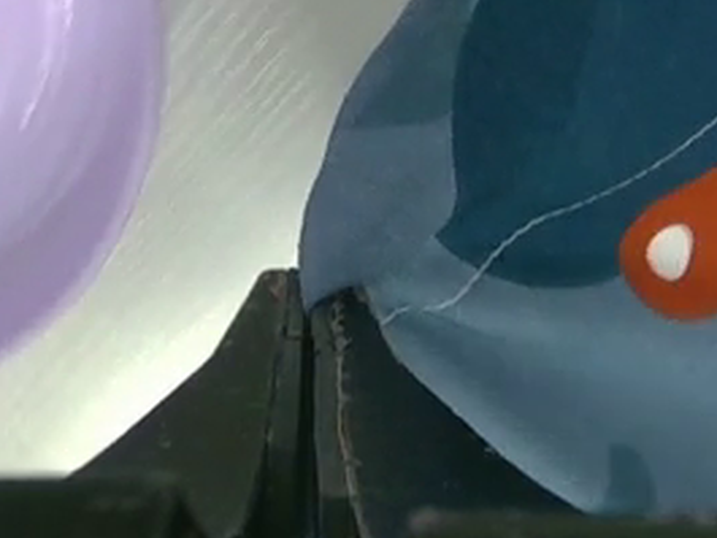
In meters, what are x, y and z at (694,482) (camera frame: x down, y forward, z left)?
(0.045, 0.233, -0.071)

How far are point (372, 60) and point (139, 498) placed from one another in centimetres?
14.8

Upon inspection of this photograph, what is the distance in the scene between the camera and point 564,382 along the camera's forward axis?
21.2cm

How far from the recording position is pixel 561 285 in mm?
207

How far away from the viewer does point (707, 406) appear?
0.228 metres

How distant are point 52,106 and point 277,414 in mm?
133

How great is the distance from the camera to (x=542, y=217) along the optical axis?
0.657 ft

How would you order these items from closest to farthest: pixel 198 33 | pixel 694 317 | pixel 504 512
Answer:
pixel 504 512 → pixel 198 33 → pixel 694 317

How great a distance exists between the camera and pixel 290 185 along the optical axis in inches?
8.54

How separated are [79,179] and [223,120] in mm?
33

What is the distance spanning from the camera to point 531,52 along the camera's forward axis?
7.31 inches

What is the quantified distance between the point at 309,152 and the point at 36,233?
0.194 ft

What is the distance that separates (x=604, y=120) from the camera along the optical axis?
19.4 cm

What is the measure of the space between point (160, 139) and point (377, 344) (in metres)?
0.110

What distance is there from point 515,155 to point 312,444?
0.372 ft

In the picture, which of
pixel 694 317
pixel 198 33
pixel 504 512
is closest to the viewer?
pixel 504 512

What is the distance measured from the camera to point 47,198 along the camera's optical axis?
219 mm

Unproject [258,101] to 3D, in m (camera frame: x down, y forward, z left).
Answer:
(-0.033, 0.205, 0.020)

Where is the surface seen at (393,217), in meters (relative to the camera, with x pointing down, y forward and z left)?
(-0.009, 0.178, -0.006)

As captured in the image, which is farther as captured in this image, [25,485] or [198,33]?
[198,33]

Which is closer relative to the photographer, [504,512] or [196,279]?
[504,512]

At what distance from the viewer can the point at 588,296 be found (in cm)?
21.0

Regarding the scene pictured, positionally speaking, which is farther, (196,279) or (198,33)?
(196,279)
